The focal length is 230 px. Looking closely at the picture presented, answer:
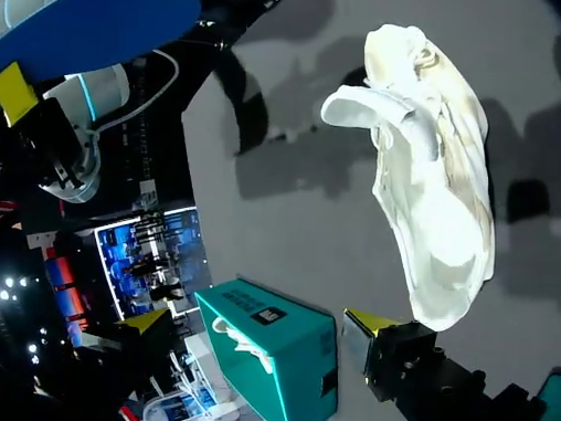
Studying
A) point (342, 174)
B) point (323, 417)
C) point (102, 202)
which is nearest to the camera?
point (342, 174)

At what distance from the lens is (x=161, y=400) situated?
141.94 inches

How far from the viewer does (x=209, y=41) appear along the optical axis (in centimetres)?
184.7

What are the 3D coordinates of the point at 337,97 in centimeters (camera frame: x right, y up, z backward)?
(3.0, 5.9, -10.9)

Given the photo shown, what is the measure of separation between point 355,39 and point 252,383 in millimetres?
810

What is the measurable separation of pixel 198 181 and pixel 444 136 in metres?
0.786

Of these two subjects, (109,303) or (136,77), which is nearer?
(136,77)

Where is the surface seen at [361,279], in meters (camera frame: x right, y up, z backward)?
(0.120, -0.098, -0.318)

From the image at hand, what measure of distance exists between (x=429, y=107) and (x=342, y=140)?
0.577ft

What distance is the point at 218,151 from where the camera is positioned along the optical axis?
617mm

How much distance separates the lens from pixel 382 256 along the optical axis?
286mm

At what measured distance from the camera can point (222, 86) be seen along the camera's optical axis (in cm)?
53.8

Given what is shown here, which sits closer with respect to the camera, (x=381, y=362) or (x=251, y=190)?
(x=381, y=362)

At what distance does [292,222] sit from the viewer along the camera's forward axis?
0.426 m

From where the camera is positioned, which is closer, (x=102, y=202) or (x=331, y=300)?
(x=331, y=300)

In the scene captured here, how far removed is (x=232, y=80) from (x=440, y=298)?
57.3cm

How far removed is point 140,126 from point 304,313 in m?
2.469

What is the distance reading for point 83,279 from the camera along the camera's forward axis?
12.800 ft

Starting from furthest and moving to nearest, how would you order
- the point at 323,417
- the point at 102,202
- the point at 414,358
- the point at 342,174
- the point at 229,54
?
the point at 102,202 > the point at 229,54 > the point at 323,417 > the point at 342,174 > the point at 414,358

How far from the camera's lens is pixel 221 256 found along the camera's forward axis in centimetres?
74.5

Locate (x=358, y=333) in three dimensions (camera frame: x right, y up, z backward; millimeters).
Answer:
(33, -50, -83)

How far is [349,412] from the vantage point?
0.358m

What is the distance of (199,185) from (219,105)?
1.035 feet
